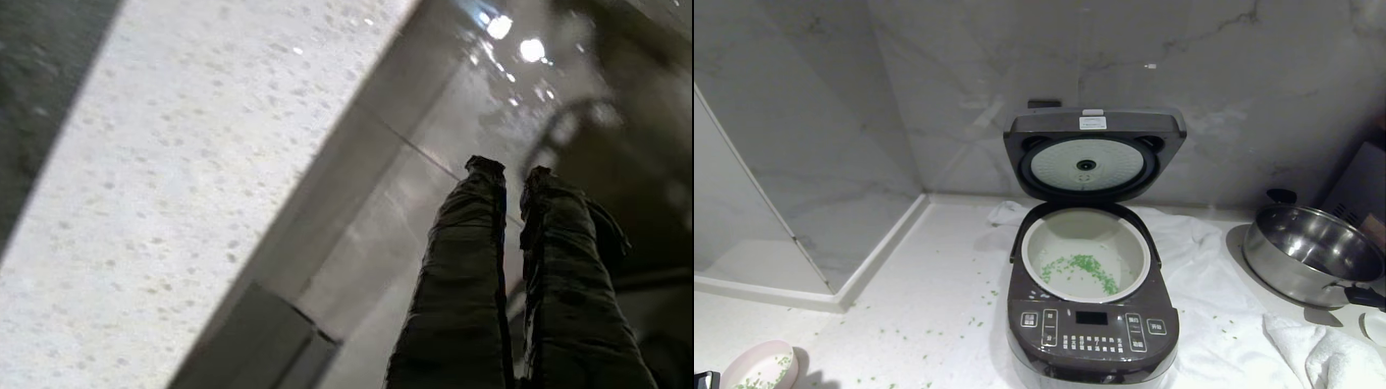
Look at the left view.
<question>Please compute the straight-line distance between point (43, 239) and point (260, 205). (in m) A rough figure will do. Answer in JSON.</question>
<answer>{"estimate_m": 0.11}</answer>
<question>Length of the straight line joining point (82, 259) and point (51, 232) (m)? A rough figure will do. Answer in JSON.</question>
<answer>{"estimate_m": 0.02}</answer>
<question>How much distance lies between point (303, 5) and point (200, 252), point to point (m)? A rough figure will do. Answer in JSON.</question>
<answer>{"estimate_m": 0.12}</answer>
